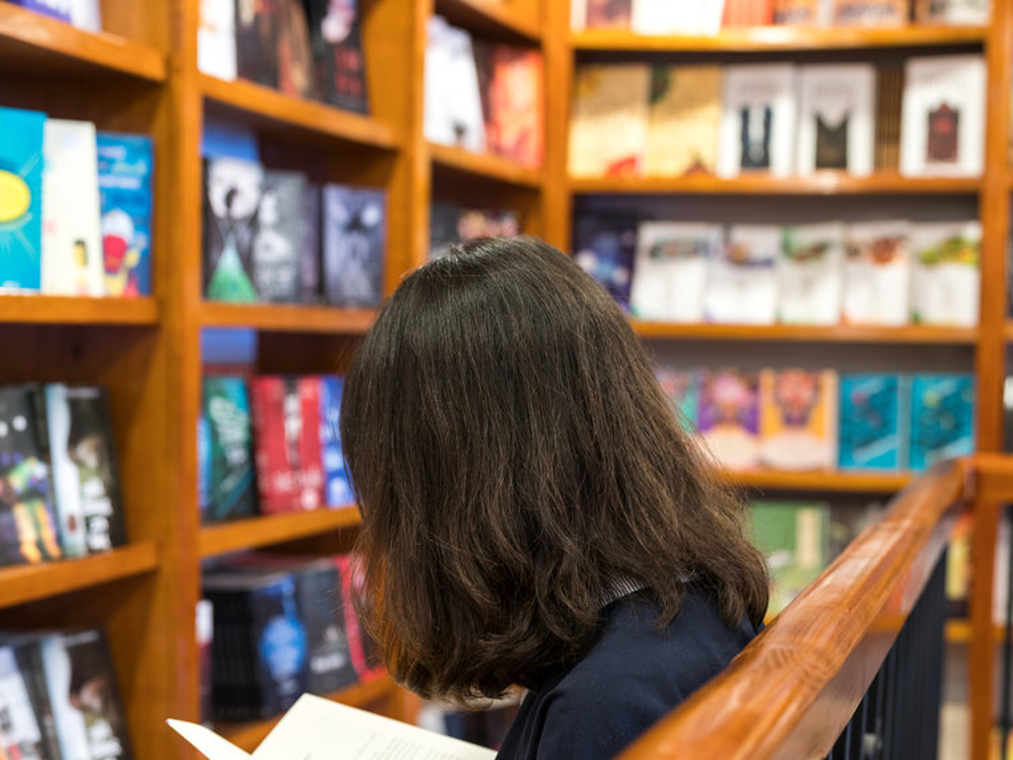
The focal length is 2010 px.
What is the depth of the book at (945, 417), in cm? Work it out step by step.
Edge pixels: (923, 373), (922, 471)
Real size ≈ 21.6 cm
Apparent size = √((923 − 922)² + (471 − 373)²) = 98 px
Distance = focal length × real size ÷ apparent size = 2010 × 21.6 ÷ 98 = 443.0 cm
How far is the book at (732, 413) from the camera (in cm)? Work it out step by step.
Edge pixels: (730, 369), (730, 468)
Real size ≈ 22.4 cm
Apparent size = 468 − 369 = 99 px
Distance = focal length × real size ÷ apparent size = 2010 × 22.4 ÷ 99 = 454.8 cm
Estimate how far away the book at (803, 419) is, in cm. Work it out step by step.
Edge pixels: (797, 369), (797, 469)
Real size ≈ 22.5 cm
Apparent size = 469 − 369 = 100 px
Distance = focal length × real size ÷ apparent size = 2010 × 22.5 ÷ 100 = 452.2 cm
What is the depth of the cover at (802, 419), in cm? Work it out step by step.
Edge pixels: (798, 369), (798, 469)
Real size ≈ 22.3 cm
Apparent size = 469 − 369 = 100 px
Distance = focal length × real size ÷ apparent size = 2010 × 22.3 ÷ 100 = 448.2 cm
